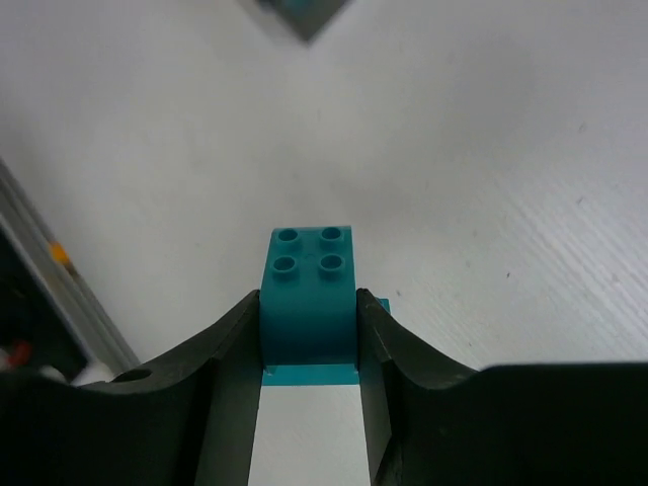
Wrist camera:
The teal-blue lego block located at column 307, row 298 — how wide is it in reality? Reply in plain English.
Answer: The estimated width of the teal-blue lego block located at column 307, row 298 is 3.1 centimetres.
